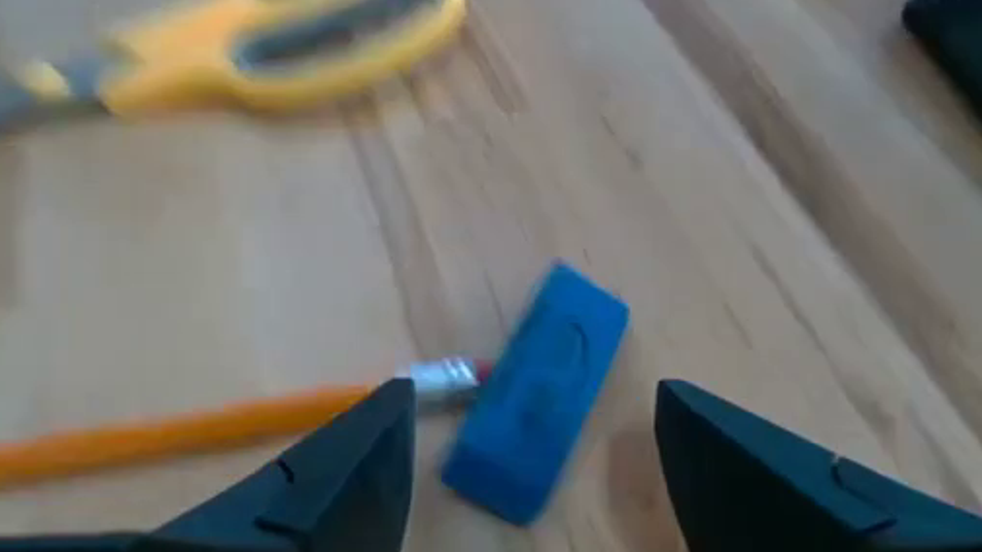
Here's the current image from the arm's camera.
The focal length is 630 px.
Question: If the photo were rotated 180 degrees, which side of the orange pencil at pixel column 8, row 463 would the blue eraser at pixel column 539, row 391 be on, left or right?
Answer: left

Question: After releasing the orange pencil at pixel column 8, row 463, which way in the camera image should the wrist move to get to the blue eraser at pixel column 539, row 391, right or left?
Answer: right

